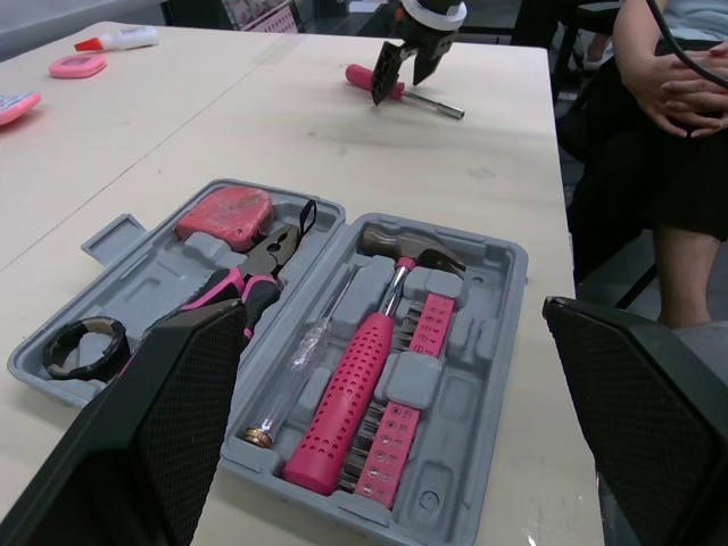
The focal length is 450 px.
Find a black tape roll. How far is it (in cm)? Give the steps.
Position in the image: (66, 338)
Endpoints: (45, 346), (129, 350)
Size in the image = √((129 - 45)² + (350 - 346)²) = 84 px
True size ≈ 4.5 cm
Depth = focal length · true size / size in the image = 450 · 4.5 / 84 = 24.1 cm
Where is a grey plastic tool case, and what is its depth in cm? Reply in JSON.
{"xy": [152, 273], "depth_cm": 29.4}
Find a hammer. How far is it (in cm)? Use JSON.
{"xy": [314, 465], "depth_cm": 18.7}
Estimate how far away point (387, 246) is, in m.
0.30
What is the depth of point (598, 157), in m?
0.88
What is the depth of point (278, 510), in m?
0.19
